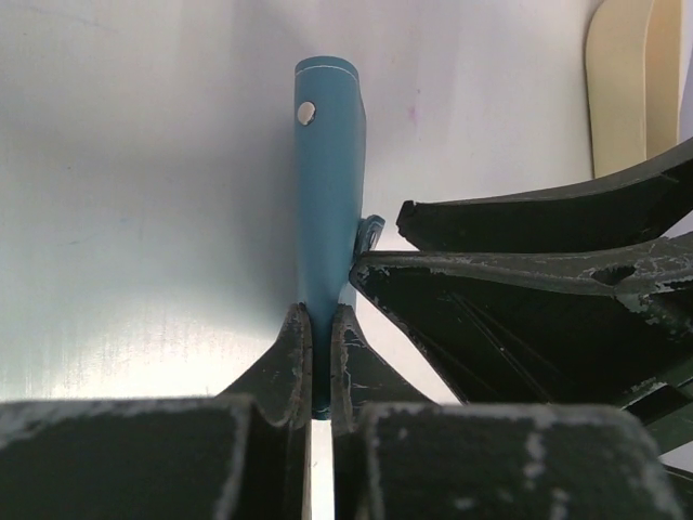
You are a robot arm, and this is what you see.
**Compute the depth of the spot at pixel [130, 180] in camera coordinates. Answer in centimeters. Digits only.**
14.2

**When you look at this photo, can you tell me which of the two, the spot at pixel [435, 173] or the spot at pixel [53, 250], is positioned farther away from the camera that took it?**
spot at pixel [435, 173]

**The spot at pixel [458, 294] is less than 7 centimetres from camera, true? Yes or no?**
no

**depth of the spot at pixel [586, 276]
Answer in centimeters. Digits only.**
12.1

